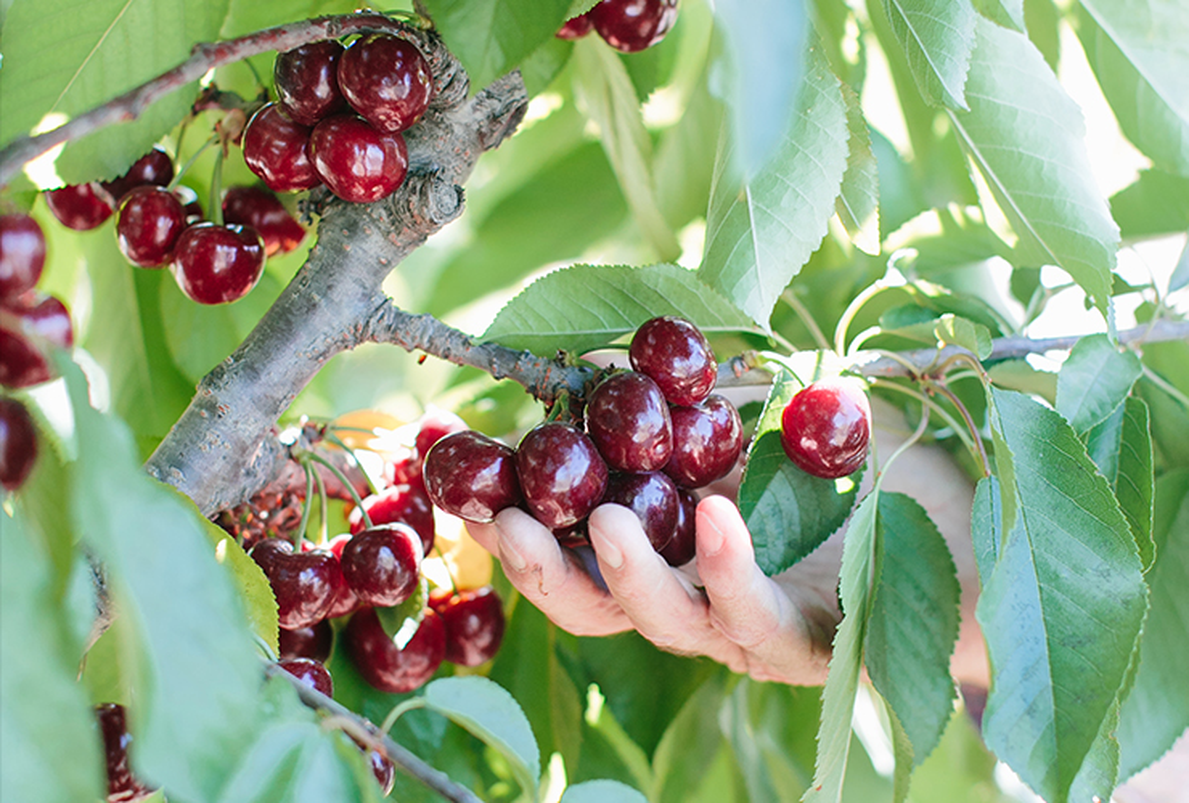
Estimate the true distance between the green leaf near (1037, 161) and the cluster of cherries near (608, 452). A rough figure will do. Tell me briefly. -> Just about 15 cm.
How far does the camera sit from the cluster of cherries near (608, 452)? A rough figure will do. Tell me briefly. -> Maybe 30 cm.
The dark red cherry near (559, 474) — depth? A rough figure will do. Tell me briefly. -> Looks like 29 cm.
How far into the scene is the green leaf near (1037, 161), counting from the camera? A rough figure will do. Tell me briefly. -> About 34 cm.
